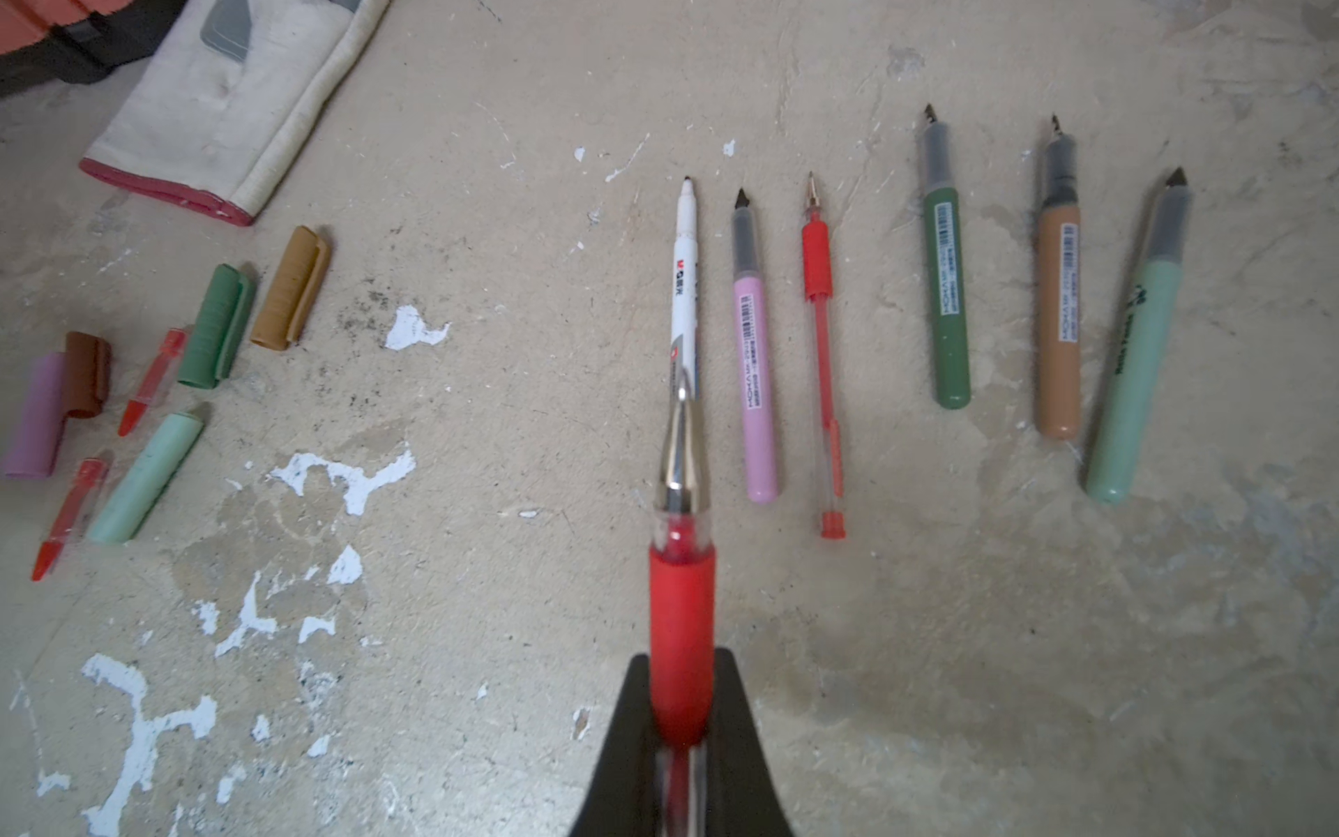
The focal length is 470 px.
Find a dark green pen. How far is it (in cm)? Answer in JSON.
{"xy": [941, 196], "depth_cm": 17.9}
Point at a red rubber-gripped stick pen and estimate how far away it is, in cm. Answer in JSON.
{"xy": [681, 542], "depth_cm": 7.1}
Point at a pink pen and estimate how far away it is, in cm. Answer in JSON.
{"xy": [750, 306], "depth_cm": 17.8}
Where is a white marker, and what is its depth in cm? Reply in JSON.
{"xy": [685, 231], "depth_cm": 19.4}
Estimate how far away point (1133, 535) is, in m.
0.15
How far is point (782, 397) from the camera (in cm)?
17.8
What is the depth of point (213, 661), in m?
0.19
